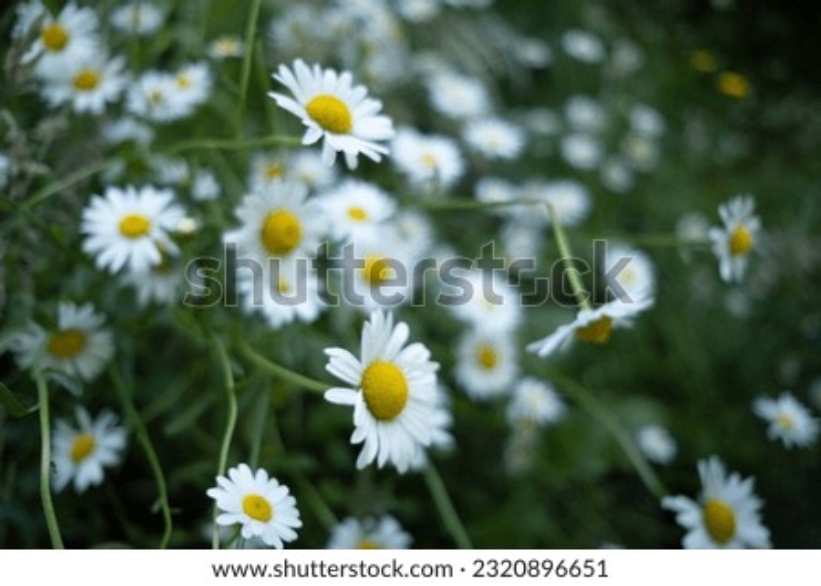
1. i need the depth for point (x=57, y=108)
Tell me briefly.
Point (x=57, y=108) sits about 0.450 m away.
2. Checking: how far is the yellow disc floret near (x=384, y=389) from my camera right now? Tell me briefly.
0.359 m from the camera.
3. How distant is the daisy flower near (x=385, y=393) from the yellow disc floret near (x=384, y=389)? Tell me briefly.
0.001 m
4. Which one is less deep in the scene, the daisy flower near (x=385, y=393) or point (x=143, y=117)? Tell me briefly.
It looks like the daisy flower near (x=385, y=393) is nearer.
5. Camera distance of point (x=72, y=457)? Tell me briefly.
Somewhere near 0.405 m.
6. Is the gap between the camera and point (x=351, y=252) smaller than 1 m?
yes
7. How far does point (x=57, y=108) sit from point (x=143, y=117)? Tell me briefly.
About 0.027 m.
